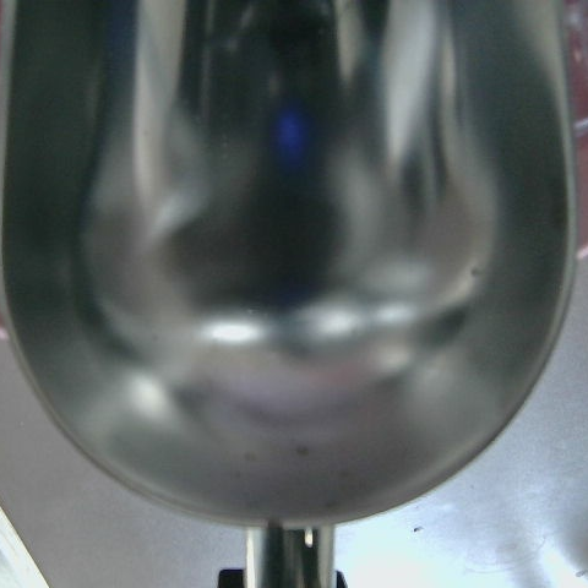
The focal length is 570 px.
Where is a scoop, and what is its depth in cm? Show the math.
Position in the image: (286, 219)
Edges: (1, 294), (567, 294)
Apparent size = 567 − 1 = 566 px
Real size ≈ 11.9 cm
Distance = focal length × real size ÷ apparent size = 570 × 11.9 ÷ 566 = 12.0 cm
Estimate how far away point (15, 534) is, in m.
0.37
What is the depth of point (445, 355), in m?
0.12
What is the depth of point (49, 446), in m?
0.31
